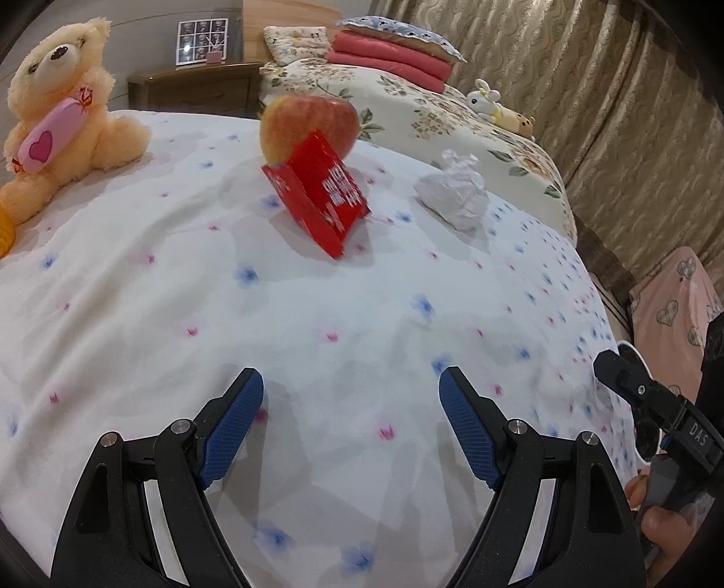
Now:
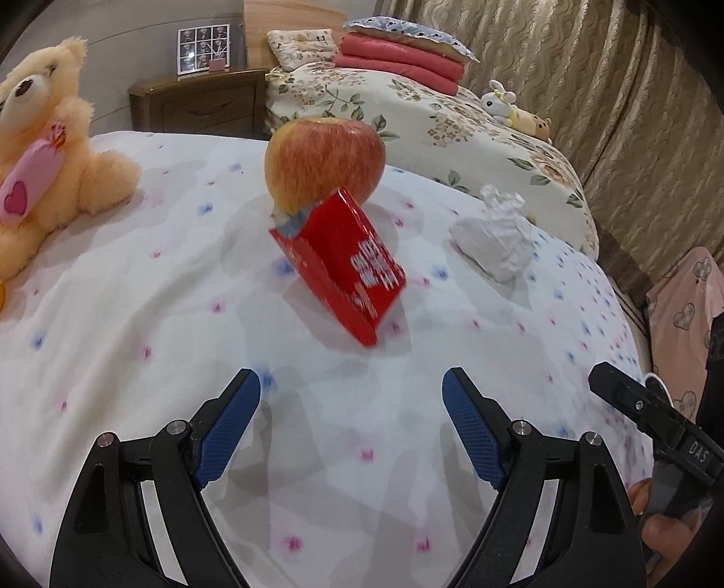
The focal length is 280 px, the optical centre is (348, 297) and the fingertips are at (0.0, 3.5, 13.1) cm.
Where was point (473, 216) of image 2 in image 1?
[433, 173]
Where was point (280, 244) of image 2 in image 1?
[269, 176]
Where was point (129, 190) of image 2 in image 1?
[140, 150]
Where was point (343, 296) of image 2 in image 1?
[316, 212]
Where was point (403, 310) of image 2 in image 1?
[368, 237]
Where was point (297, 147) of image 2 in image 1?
[287, 111]
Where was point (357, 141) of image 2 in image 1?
[334, 108]
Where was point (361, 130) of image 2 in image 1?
[339, 101]
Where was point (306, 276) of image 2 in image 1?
[288, 201]
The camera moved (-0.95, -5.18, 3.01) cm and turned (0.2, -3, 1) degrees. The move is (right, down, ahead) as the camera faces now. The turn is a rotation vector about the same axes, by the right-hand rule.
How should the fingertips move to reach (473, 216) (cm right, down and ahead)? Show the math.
Same point in image 1: (433, 173)
Lens distortion: too large to triangulate
Depth by eye ≈ 20.1 cm
Right of the camera ≈ 10.0 cm
Down from the camera ≈ -6.4 cm
Offset = (right, down, depth) - fingertips = (10.0, -6.4, 20.1) - (0.0, 3.5, 13.1) = (10.0, -9.9, 7.0) cm
If I closed now, would that point be between the fingertips? no
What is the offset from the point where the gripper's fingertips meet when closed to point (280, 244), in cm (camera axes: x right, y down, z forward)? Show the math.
Same point in image 1: (269, 176)
Lens distortion: too large to triangulate
Depth by eye ≈ 14.3 cm
Right of the camera ≈ -3.6 cm
Down from the camera ≈ -2.8 cm
Offset = (right, down, depth) - fingertips = (-3.6, -2.8, 14.3) - (0.0, 3.5, 13.1) = (-3.6, -6.3, 1.2) cm
If I closed now, would that point be between the fingertips? no
